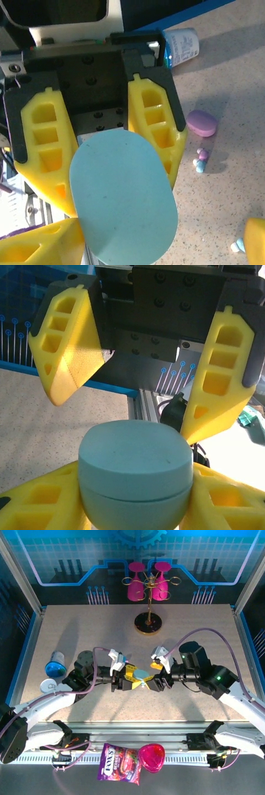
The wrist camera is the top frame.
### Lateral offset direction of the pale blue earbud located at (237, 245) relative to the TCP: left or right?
right

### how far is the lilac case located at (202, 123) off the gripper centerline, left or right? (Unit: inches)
2.8in to the right

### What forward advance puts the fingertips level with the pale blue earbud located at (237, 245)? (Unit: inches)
approximately 6.2in

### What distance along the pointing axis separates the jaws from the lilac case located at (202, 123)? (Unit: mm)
approximately 328mm

